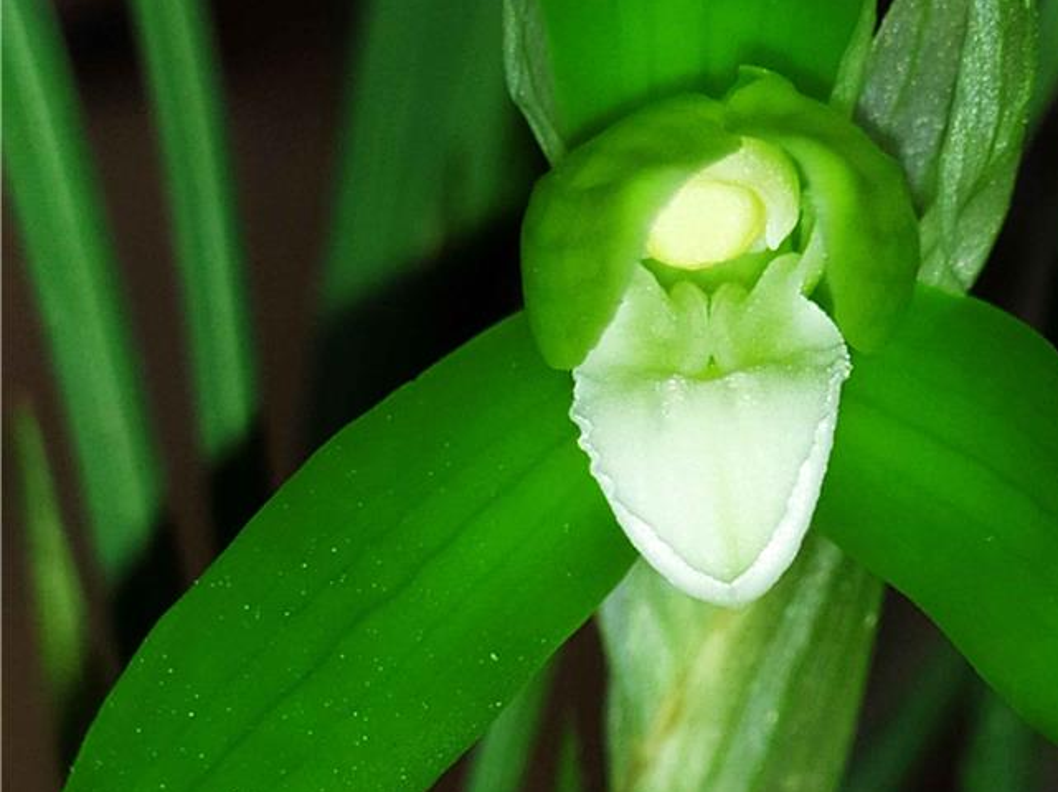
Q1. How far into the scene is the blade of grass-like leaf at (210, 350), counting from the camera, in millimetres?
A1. 116

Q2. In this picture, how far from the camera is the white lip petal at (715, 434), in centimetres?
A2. 10.7

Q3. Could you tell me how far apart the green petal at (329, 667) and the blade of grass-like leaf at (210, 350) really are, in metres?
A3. 0.017

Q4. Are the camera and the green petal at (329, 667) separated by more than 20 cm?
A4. No.

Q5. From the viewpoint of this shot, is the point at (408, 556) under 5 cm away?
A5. No.

